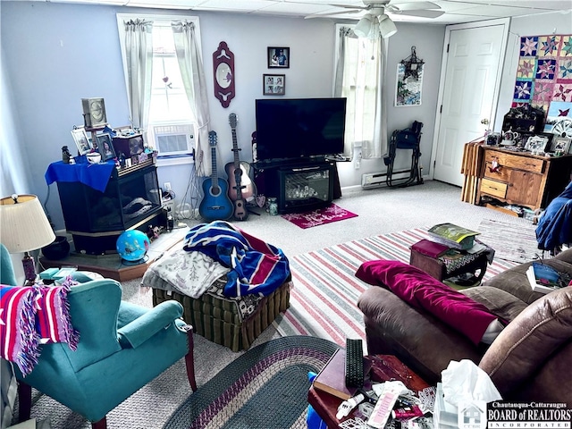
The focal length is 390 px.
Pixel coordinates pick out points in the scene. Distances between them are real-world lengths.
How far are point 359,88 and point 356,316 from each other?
11.4ft

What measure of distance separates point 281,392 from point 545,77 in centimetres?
472

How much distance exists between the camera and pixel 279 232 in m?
4.23

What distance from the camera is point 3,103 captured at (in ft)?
9.79

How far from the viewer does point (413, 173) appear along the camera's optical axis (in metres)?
5.98

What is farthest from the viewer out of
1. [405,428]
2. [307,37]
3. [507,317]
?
[307,37]

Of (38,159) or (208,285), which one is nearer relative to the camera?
(208,285)

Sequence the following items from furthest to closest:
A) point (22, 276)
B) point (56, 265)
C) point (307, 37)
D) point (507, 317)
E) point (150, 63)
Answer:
1. point (307, 37)
2. point (150, 63)
3. point (56, 265)
4. point (22, 276)
5. point (507, 317)

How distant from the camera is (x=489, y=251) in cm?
292

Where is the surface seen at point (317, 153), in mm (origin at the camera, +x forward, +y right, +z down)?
(4867, 399, -771)

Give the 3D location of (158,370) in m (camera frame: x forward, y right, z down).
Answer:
(1.83, -0.60, 0.74)

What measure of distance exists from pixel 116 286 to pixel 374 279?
3.95ft

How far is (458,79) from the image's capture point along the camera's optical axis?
5.60 metres

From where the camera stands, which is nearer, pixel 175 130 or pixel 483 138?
pixel 175 130

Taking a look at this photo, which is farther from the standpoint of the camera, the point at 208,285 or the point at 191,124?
the point at 191,124

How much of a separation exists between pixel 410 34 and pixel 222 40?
2.72m

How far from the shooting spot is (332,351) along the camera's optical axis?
238 cm

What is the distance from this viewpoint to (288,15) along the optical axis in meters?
4.50

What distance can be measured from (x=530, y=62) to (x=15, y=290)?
219 inches

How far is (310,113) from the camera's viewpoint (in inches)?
183

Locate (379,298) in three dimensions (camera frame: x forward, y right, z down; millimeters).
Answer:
(1831, 442, 396)

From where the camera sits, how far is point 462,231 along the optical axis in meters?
2.89

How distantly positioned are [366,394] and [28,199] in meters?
2.04
